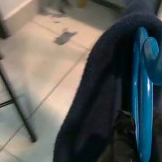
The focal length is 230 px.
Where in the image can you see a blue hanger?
[143, 106]

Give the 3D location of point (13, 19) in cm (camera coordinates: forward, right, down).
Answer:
(92.7, -25.2, -23.0)

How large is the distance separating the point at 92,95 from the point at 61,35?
89.1cm

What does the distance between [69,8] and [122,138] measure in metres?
1.051

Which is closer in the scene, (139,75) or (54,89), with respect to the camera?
(139,75)

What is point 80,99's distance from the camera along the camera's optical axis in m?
0.133

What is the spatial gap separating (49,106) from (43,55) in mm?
220

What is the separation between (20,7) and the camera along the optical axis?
0.902 m

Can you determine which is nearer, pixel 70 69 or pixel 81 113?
pixel 81 113

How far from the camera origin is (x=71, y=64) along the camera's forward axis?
90.9cm

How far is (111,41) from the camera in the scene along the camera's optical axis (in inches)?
4.64

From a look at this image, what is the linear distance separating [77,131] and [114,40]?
0.055 m

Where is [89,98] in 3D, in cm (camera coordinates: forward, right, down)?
(12.9, 0.5, 1.0)

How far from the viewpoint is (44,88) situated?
2.836 ft

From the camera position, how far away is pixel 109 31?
118 millimetres

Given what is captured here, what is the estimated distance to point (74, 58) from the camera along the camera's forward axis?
925 millimetres

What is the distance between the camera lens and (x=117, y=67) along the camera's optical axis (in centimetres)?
12.1

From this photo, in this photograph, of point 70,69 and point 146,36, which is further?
point 70,69
